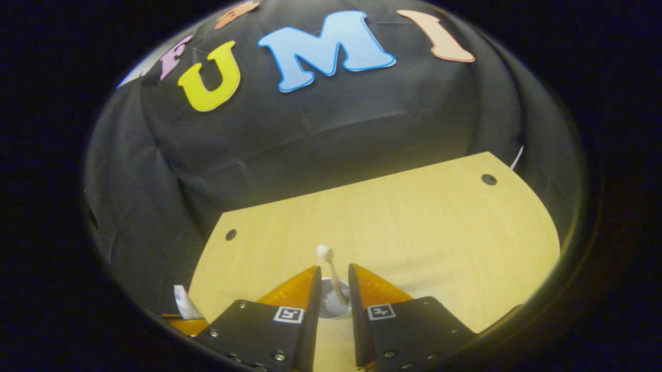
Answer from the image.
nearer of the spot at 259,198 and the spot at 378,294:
the spot at 378,294
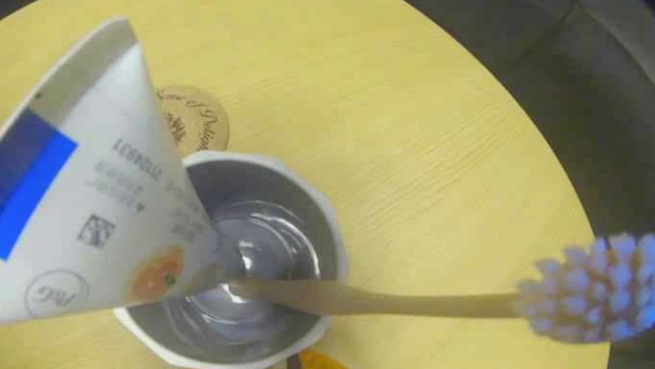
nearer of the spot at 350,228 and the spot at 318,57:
the spot at 350,228
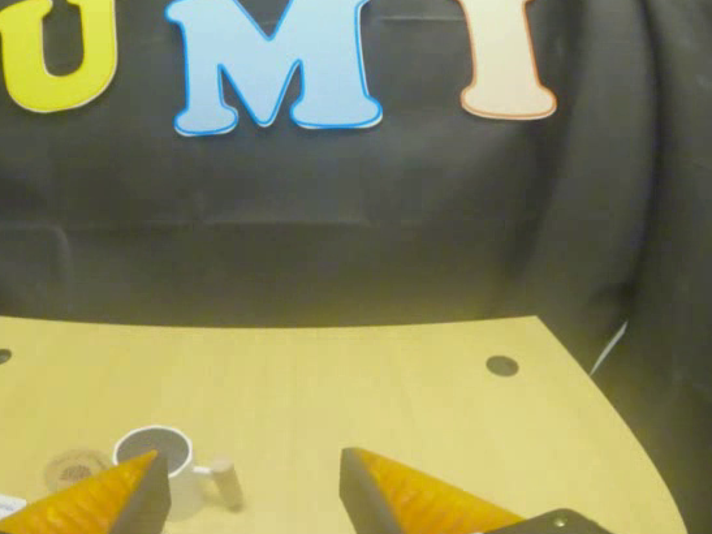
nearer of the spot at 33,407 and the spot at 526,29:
the spot at 33,407
